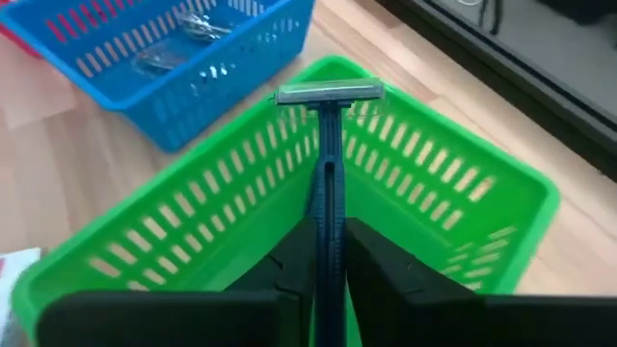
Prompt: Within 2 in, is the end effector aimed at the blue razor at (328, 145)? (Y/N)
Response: Y

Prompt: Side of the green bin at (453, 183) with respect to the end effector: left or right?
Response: Right

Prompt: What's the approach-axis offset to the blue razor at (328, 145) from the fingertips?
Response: Around 15 mm

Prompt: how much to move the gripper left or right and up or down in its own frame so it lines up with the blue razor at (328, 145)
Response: 3 mm left, 26 mm up

